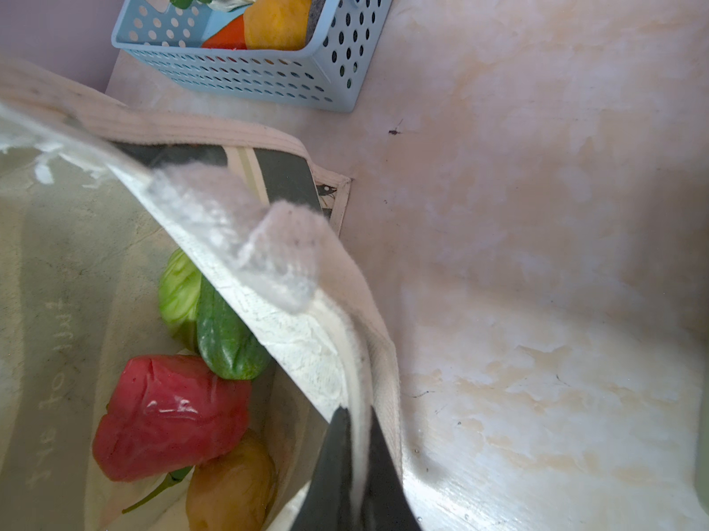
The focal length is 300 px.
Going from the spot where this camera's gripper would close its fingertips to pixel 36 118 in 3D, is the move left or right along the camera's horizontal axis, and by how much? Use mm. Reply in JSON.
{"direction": "left", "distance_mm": 68}

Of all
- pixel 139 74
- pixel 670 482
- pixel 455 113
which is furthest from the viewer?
pixel 139 74

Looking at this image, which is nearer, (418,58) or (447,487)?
(447,487)

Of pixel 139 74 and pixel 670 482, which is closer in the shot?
pixel 670 482

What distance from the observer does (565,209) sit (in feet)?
0.644

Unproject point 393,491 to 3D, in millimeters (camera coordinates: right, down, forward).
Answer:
(8, 44, 64)

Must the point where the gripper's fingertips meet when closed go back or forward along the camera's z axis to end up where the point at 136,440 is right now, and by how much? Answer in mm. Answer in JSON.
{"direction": "forward", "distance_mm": 69}

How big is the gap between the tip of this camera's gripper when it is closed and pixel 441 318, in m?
0.140

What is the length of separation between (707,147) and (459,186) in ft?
0.449

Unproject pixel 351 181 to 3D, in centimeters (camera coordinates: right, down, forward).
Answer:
(-0.3, -7.1, 26.7)

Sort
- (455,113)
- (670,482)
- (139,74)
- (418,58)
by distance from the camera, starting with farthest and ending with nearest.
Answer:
(139,74), (418,58), (455,113), (670,482)

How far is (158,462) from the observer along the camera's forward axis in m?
0.171

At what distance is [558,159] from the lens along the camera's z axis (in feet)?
0.661

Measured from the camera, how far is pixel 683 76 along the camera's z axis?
0.587ft

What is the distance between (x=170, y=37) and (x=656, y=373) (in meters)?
0.546

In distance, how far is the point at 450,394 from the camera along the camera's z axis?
0.211 m

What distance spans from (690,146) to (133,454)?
1.172 ft

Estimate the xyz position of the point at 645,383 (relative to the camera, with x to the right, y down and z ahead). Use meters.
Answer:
(0.164, 0.062, 0.170)

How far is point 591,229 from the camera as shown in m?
0.189

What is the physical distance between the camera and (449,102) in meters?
0.238

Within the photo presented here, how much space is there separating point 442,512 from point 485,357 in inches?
3.93

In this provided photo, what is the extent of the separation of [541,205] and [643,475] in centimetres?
15.3

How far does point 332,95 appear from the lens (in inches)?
10.01

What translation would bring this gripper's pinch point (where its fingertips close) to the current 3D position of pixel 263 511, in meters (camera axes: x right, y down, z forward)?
(-0.057, 0.101, 0.100)

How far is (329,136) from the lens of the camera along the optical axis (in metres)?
0.283

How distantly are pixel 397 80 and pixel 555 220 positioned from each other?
0.562ft

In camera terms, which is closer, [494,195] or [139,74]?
[494,195]
